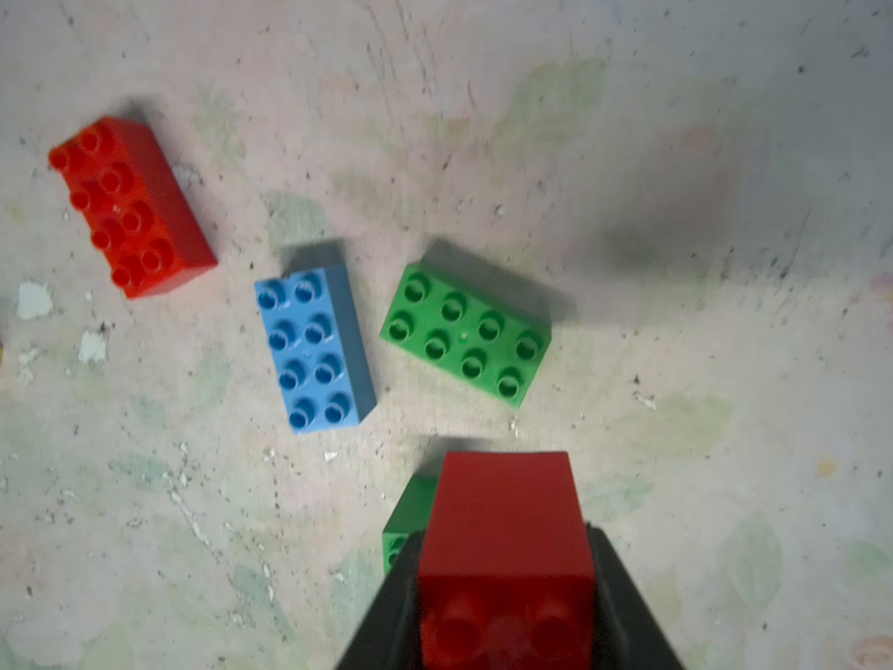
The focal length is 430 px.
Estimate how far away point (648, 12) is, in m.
0.167
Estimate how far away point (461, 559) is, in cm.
7.4
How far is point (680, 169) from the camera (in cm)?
17.4
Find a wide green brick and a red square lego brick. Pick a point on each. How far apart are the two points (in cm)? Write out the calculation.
Wide green brick: at (412, 513), depth ≈ 18.2 cm
Red square lego brick: at (505, 563), depth ≈ 7.3 cm
Gap in the image plane ≈ 5.6 cm
Depth gap = 18.2 − 7.3 = 10.9 cm
Distance = √(gap in the image plane² + depth gap²) = √(5.6² + 10.9²) = 12.3 cm
